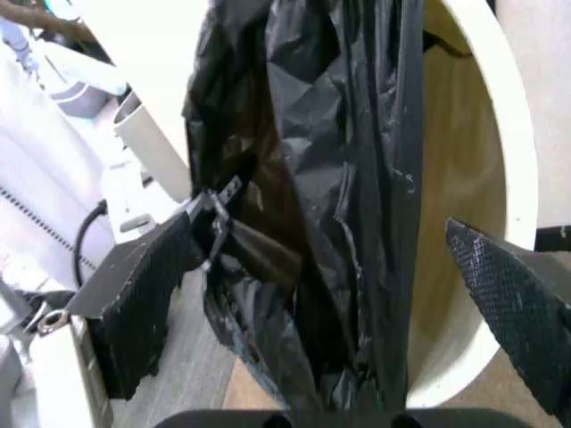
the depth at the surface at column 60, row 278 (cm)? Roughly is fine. ~113 centimeters
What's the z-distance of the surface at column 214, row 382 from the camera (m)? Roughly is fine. ~0.87 meters
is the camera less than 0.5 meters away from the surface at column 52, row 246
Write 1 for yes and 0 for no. 0
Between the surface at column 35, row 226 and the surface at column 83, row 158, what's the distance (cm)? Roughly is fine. ~24 centimeters
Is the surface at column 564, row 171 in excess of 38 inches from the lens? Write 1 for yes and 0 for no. 0
